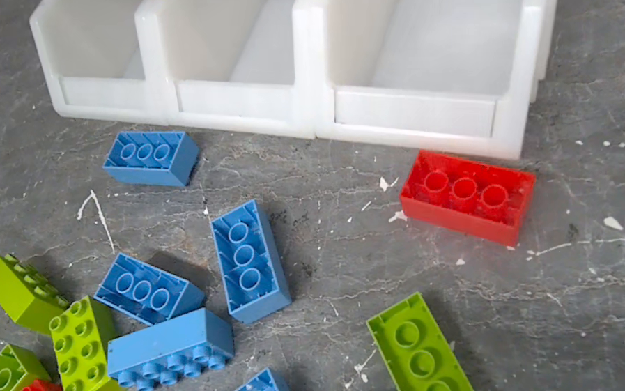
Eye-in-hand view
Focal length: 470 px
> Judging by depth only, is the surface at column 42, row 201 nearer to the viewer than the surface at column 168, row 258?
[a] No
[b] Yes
a
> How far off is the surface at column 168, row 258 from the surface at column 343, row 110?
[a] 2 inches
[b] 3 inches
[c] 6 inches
c
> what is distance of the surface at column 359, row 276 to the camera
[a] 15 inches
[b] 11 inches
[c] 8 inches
b
